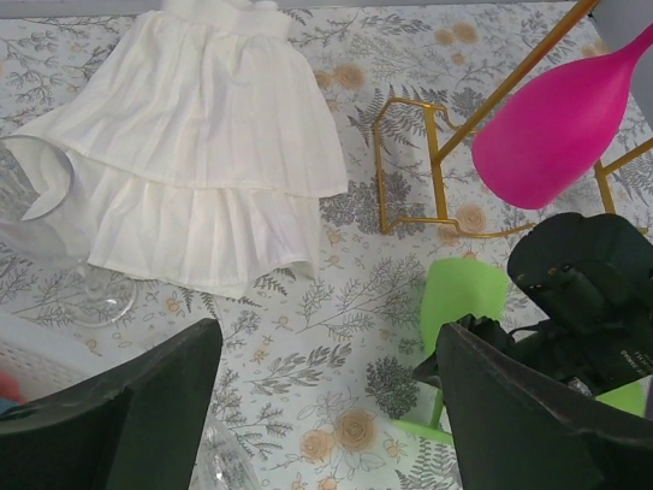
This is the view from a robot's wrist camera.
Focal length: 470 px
would 30 mm of forward travel leave the gripper short of the white plastic basket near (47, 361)
Answer:
yep
Measure the sideways offset of the white pleated cloth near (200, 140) from the jaws. Use mm. Leave out the unit. Use signs: + is right.
Answer:
-128
Looking at the gripper, is the white plastic basket off to its left or its right?
Answer:
left
